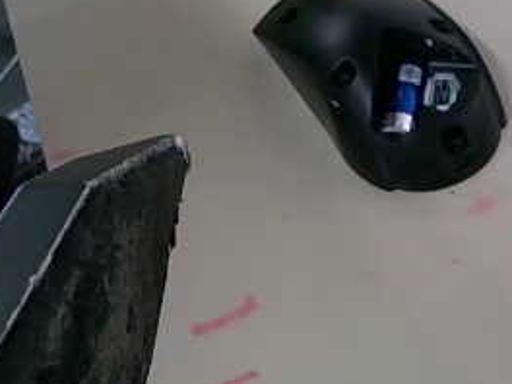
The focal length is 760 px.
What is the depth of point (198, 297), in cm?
22.7
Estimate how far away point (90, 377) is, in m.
0.070
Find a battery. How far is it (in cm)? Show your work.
Position in the image: (402, 117)
Endpoints: (395, 134), (416, 65)
Size in pixels = √((416 − 395)² + (134 − 65)²) = 72 px
Real size ≈ 2.4 cm
Distance = focal length × real size ÷ size in pixels = 760 × 2.4 ÷ 72 = 25.3 cm
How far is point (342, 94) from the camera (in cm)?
25.2
